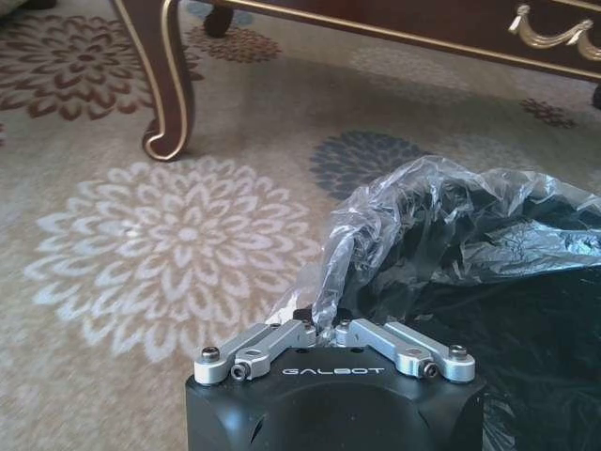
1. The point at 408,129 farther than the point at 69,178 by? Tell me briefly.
Just about 37.0 cm.
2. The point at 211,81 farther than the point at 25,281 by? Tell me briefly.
Just about 48.2 cm.
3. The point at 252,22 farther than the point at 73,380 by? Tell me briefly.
Just about 91.7 cm.
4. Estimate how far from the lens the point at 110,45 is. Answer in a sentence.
It's 101.4 cm away.
